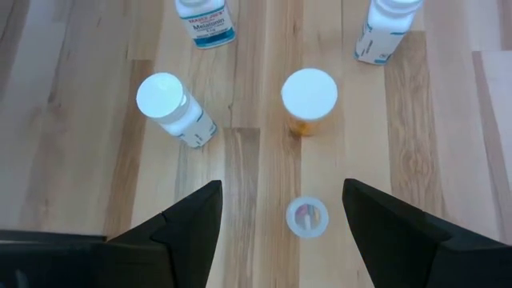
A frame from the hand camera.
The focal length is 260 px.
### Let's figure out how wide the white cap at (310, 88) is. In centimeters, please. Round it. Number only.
4

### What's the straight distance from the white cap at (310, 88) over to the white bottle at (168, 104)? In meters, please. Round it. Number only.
0.11

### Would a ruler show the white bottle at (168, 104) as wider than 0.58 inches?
yes

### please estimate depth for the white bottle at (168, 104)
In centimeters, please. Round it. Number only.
20

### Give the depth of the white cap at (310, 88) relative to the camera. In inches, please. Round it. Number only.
8

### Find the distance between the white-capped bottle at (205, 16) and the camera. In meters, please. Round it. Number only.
0.26

